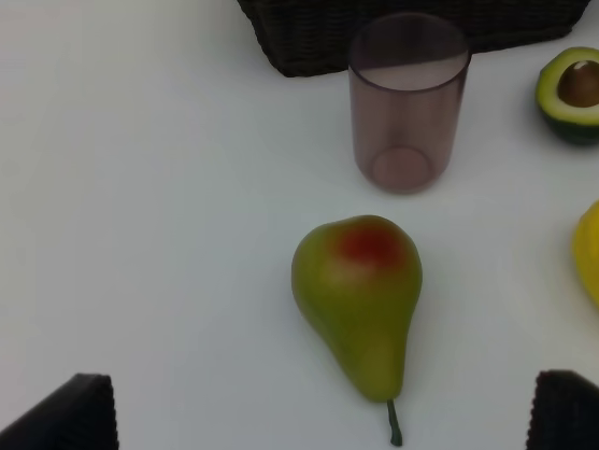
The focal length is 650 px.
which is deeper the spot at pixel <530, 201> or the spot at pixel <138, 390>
spot at pixel <530, 201>
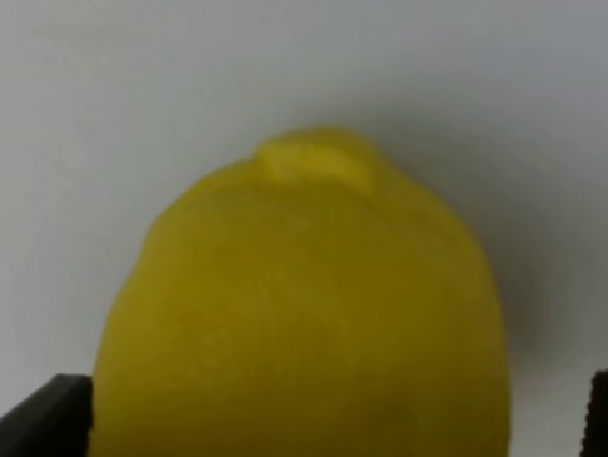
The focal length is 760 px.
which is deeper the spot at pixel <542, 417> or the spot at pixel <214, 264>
spot at pixel <542, 417>
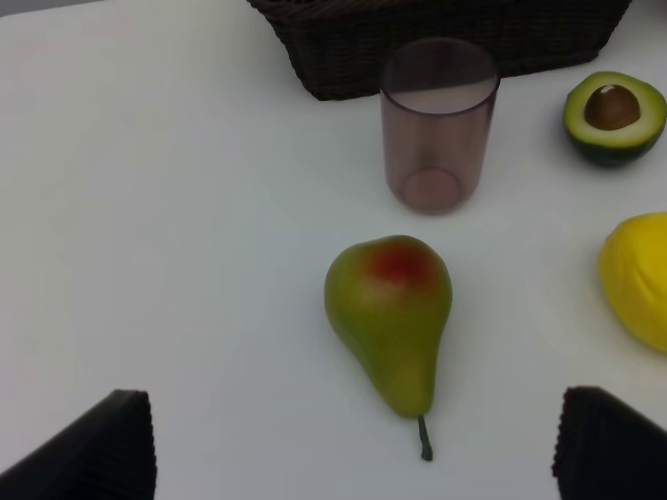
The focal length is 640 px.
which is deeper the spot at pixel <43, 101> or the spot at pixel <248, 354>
spot at pixel <43, 101>
